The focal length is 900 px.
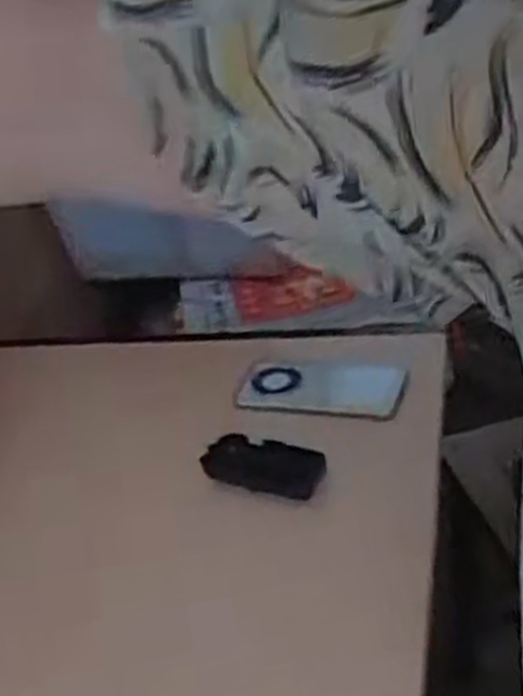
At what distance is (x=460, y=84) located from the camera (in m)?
0.268

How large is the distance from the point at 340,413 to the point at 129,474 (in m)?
0.248

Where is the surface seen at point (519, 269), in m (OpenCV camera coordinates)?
(0.080, -0.024, 0.281)

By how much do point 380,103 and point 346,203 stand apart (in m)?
0.031

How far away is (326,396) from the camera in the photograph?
912 millimetres

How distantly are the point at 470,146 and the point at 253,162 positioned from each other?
2.66 inches

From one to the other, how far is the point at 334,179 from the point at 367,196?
12 millimetres

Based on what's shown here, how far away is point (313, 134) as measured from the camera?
27.6 cm

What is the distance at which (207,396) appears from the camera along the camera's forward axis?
3.319 ft

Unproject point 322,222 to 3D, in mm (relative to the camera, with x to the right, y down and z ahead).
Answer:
(20, -40, 305)

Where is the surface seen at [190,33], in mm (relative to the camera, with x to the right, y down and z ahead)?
(-21, -93, 289)

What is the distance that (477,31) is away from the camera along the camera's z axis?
10.45 inches

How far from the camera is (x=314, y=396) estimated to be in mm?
917

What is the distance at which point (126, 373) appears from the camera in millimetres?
1024

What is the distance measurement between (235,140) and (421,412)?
2.003 ft

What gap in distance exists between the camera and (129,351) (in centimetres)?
106.5

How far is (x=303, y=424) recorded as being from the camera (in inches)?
35.16
